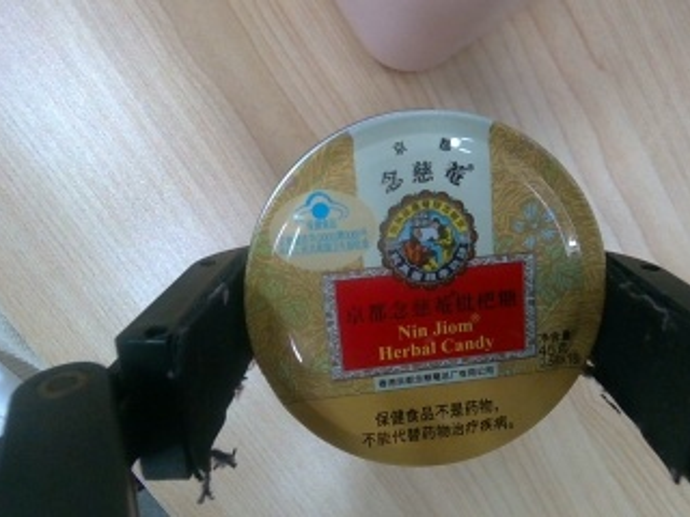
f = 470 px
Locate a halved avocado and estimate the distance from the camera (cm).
The camera can't see the halved avocado from here.
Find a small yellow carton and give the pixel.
I can't see the small yellow carton here.
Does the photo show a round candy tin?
yes
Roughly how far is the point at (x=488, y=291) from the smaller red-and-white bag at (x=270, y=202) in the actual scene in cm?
I can't tell, because I don't see any smaller red-and-white bag.
